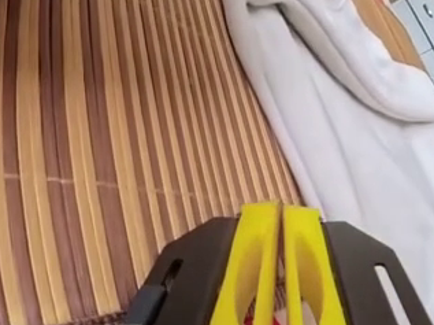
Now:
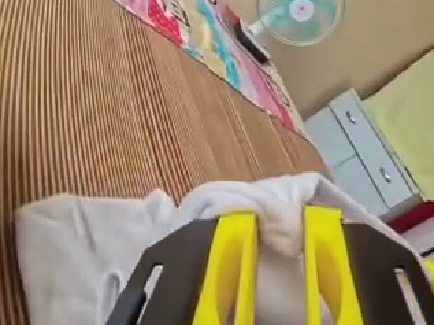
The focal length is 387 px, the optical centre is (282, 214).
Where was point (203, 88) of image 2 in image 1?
out of view
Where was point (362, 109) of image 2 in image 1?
out of view
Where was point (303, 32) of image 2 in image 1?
out of view
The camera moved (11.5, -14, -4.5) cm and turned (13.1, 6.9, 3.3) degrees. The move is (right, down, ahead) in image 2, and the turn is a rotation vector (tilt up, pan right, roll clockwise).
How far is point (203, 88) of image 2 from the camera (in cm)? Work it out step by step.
Same point in image 1: out of view, so can't triangulate
Estimated depth ≈ 84.9 cm
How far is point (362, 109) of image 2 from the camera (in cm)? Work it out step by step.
Same point in image 1: out of view, so can't triangulate
Estimated depth ≈ 241.5 cm
